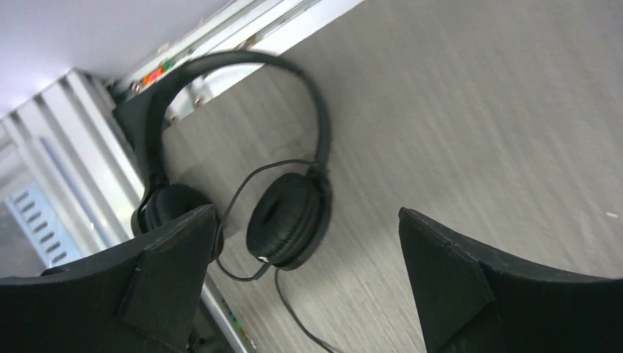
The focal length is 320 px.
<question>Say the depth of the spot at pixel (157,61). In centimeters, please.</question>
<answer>30.8 centimeters, roughly.</answer>
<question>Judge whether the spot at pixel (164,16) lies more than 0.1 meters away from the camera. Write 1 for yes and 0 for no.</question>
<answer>1</answer>
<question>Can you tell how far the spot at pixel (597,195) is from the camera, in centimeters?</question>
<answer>Around 24.5 centimeters.</answer>
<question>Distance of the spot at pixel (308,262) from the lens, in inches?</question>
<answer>Estimated at 10.8 inches.</answer>
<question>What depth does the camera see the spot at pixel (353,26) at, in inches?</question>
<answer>Depth: 10.0 inches.</answer>
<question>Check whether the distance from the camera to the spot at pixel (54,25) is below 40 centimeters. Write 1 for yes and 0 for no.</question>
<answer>1</answer>
